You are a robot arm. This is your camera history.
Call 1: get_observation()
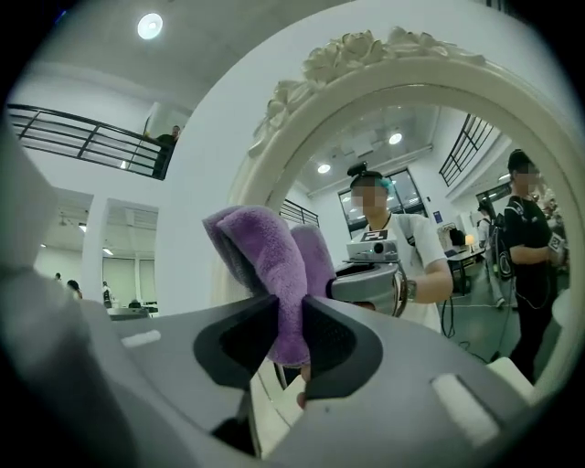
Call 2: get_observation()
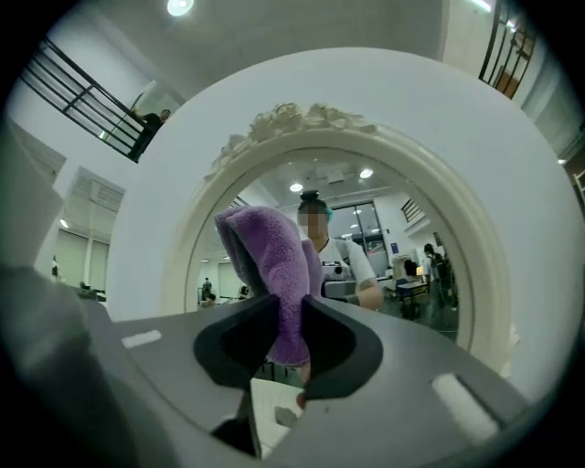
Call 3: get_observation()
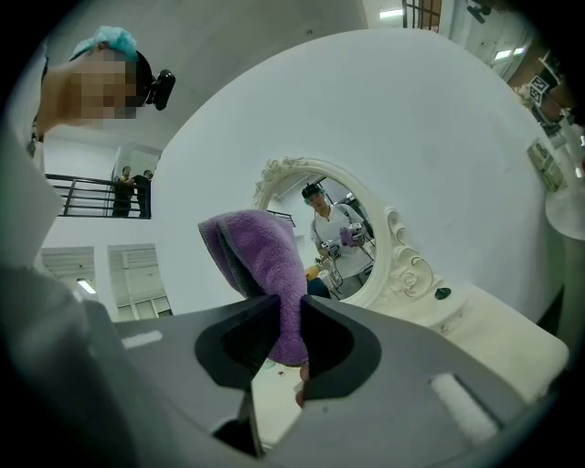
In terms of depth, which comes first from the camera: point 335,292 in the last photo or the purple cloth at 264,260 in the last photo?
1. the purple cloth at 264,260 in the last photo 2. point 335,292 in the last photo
1

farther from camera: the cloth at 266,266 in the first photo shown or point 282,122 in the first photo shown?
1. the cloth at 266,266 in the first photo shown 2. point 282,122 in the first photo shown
2

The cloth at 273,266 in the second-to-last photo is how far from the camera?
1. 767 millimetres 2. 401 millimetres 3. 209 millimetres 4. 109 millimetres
4

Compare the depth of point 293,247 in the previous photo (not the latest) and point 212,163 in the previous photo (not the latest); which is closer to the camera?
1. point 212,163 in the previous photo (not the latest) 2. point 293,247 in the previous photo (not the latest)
2

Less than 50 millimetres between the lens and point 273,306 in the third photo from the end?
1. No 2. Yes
1

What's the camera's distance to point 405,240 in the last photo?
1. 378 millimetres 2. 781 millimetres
1

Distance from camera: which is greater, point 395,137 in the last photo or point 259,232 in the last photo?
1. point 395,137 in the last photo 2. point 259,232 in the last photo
1

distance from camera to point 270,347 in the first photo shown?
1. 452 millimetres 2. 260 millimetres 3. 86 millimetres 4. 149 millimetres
3

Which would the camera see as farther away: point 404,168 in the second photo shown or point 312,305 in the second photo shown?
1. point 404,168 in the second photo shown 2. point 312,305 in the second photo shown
1

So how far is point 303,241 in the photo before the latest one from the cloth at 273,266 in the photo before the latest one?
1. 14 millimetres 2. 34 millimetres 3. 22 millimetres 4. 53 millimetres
2

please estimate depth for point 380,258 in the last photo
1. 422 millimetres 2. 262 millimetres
1

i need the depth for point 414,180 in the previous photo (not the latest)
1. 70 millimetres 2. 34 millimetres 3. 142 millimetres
3

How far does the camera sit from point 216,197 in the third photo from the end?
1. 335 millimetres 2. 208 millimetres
2

